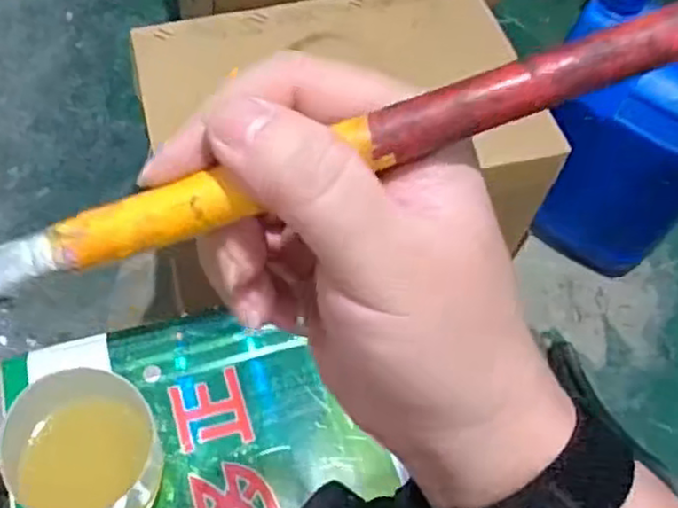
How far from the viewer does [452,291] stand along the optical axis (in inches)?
6.58

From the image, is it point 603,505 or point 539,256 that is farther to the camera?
point 539,256

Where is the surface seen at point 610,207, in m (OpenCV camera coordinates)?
(0.278, -0.048, 0.769)

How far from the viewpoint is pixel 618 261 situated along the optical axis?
2.717 ft

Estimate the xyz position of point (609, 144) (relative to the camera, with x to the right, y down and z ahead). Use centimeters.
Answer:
(25.7, -10.6, 71.8)

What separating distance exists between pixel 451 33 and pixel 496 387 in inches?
22.66

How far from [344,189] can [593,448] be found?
3.92 inches

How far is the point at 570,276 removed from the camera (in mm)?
841

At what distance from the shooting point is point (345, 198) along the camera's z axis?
0.15 metres

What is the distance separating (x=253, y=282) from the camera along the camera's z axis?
18.8 centimetres

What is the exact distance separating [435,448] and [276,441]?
12.11 inches

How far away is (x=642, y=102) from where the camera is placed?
2.239 feet

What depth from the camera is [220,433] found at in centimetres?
47.2

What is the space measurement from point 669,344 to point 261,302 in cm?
76.1

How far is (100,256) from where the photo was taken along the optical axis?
16.9cm

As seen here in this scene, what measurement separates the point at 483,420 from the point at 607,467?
0.127 ft

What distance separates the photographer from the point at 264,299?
0.623 feet

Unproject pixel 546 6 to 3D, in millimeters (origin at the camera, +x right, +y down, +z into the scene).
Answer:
(304, -371, 1105)
